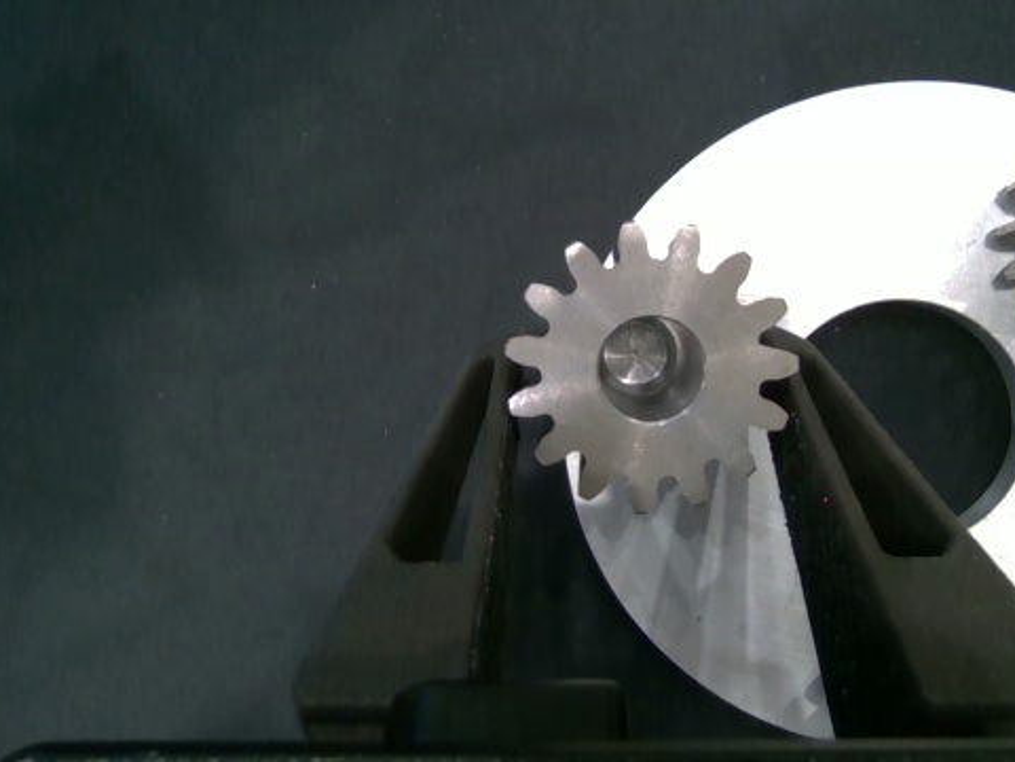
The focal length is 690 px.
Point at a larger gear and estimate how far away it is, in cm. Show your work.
Location: (652, 360)
Edges: (562, 458), (747, 272)
Apparent size = sqrt((747 - 562)**2 + (458 - 272)**2) = 262 px
True size ~ 3.8 cm
Distance from the camera = focal length * true size / apparent size = 690 * 3.8 / 262 = 10.0 cm
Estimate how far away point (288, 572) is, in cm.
16.8
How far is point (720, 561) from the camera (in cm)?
14.4
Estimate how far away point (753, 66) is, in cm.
14.4
